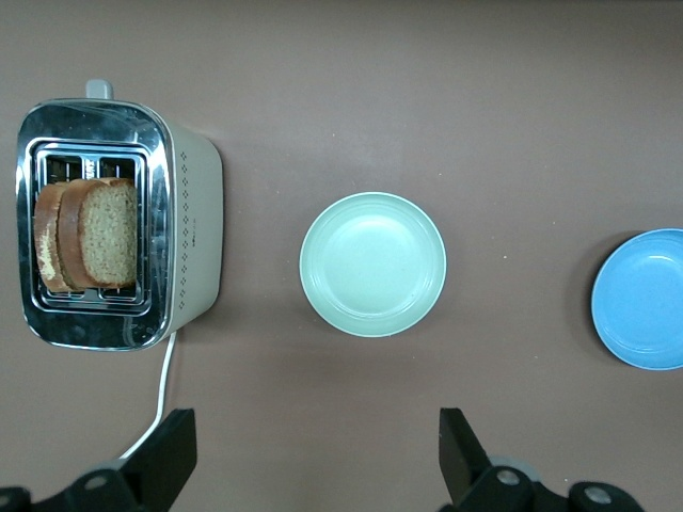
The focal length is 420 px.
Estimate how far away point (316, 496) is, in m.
0.625
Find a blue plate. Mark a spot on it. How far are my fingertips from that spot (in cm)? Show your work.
Where the fingertips would meet: pixel (318, 416), depth: about 16.4 cm
Blue plate: pixel (638, 283), depth: about 57.5 cm
Ahead = object depth - fingertip depth = 57.5 - 16.4 = 41.1 cm
Right of the fingertips: about 42.3 cm
Down from the fingertips: about -3.1 cm
Straight-line distance = sqrt(ahead^2 + right^2 + down^2) = sqrt(41.1^2 + 42.3^2 + (-3.1)^2) = 59.1 cm
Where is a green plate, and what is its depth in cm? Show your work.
Pixel: (374, 253)
Edge pixels: (300, 264), (445, 264)
Size in pixels = 445 - 300 = 145 px
Physical size: about 19.8 cm
Depth = focal length * physical size / size in pixels = 420 * 19.8 / 145 = 57.4 cm
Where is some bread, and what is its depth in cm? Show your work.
Pixel: (98, 210)
Edge pixels: (97, 179), (97, 287)
Size in pixels = 287 - 179 = 108 px
Physical size: about 10.1 cm
Depth = focal length * physical size / size in pixels = 420 * 10.1 / 108 = 39.3 cm
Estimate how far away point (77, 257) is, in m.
0.364
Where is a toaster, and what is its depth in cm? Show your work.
Pixel: (96, 136)
Edge pixels: (119, 101), (119, 350)
Size in pixels = 350 - 101 = 249 px
Physical size: about 24.4 cm
Depth = focal length * physical size / size in pixels = 420 * 24.4 / 249 = 41.2 cm
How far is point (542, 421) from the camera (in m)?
0.608
